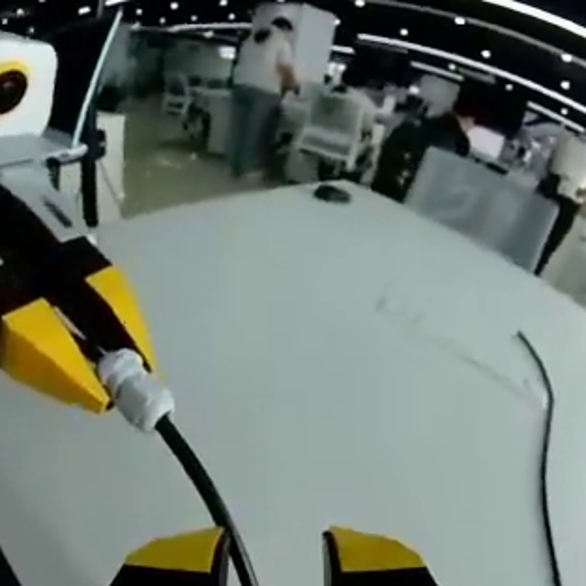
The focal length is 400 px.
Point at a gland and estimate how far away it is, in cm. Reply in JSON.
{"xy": [137, 392], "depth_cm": 13.3}
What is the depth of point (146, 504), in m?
0.286
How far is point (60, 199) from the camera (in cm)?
17.0
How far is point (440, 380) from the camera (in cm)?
47.1
